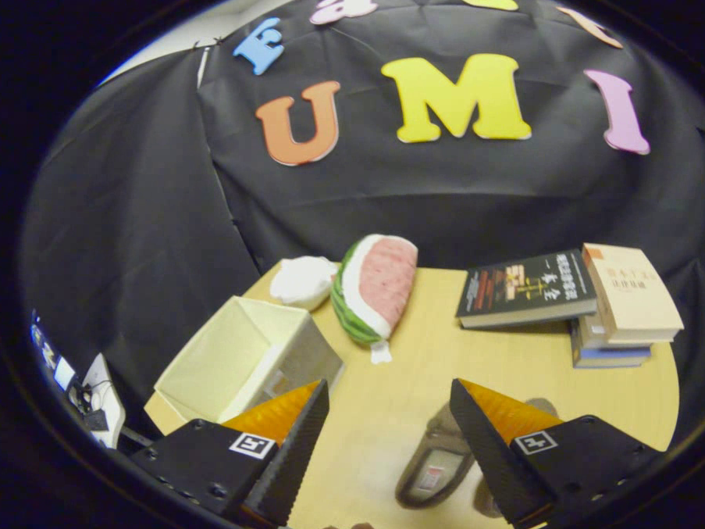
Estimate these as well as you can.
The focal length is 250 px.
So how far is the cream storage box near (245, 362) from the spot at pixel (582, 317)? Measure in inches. 25.4
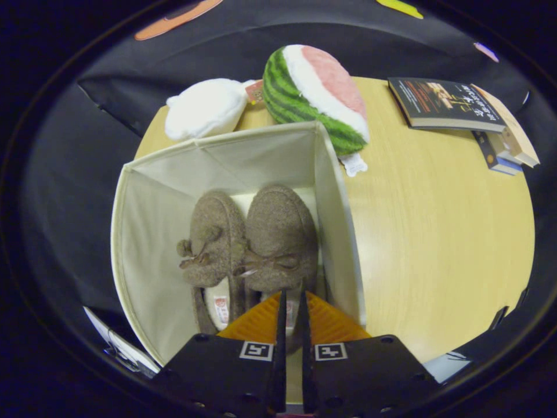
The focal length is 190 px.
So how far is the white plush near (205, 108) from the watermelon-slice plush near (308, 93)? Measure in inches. 6.7
